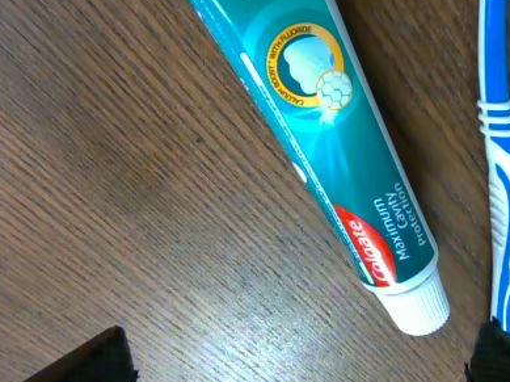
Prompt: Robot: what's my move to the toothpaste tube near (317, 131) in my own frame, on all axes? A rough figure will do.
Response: Right 0 inches; up 2 inches; forward 0 inches

